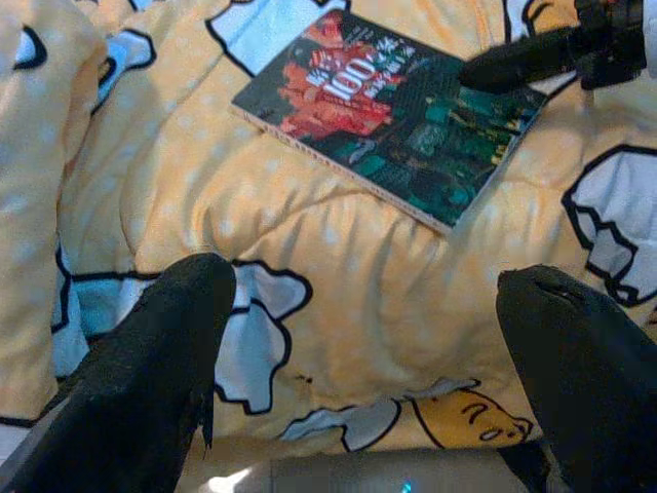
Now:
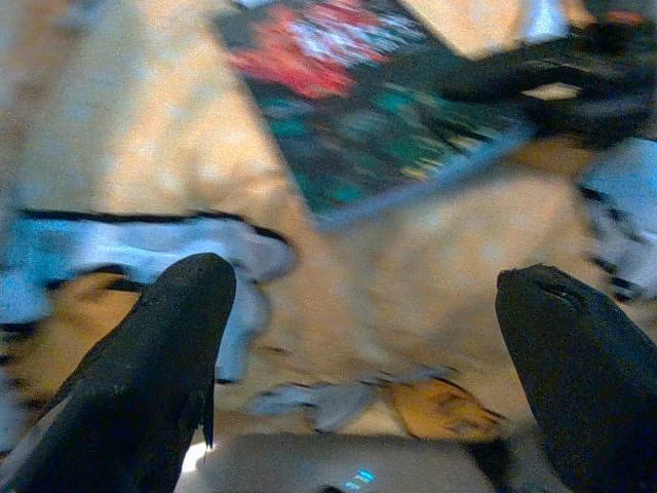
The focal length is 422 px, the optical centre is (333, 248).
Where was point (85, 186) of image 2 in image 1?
[122, 248]
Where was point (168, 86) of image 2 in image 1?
[183, 150]
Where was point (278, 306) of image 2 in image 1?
[300, 337]
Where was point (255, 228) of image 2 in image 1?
[269, 270]
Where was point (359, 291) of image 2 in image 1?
[373, 316]
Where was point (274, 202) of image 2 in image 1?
[285, 244]
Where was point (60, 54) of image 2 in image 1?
[86, 133]
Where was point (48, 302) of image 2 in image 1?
hidden
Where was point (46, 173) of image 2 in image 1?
[84, 239]
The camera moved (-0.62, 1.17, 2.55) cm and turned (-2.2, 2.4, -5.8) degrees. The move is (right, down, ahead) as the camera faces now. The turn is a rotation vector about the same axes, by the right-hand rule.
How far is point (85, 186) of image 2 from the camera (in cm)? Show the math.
Match in image 1: (122, 248)
Lens distortion: small
With the camera's turn undone = (122, 248) rotated by (2.2, -2.4, 5.8) degrees = (101, 209)
Disparity in y = 209 − 186 = 23 px
Pixels from centre = 209 − 248 = -39 px
Depth = (focal length × move down − pixels from centre × move ahead) / disparity = (422 × 1.17 − (-39) × 2.55) / 23 = (493.74 − (-99.45)) / 23 = 593.19 / 23 = 25.8 cm
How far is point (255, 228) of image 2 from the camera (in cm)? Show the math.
Match in image 1: (269, 270)
Lens distortion: small
With the camera's turn undone = (269, 270) rotated by (2.2, -2.4, 5.8) degrees = (250, 246)
Disparity in y = 246 − 228 = 18 px
Pixels from centre = 246 − 248 = -2 px
Depth = (focal length × move down − pixels from centre × move ahead) / disparity = (422 × 1.17 − (-2) × 2.55) / 18 = (493.74 − (-5.1)) / 18 = 498.84 / 18 = 27.7 cm
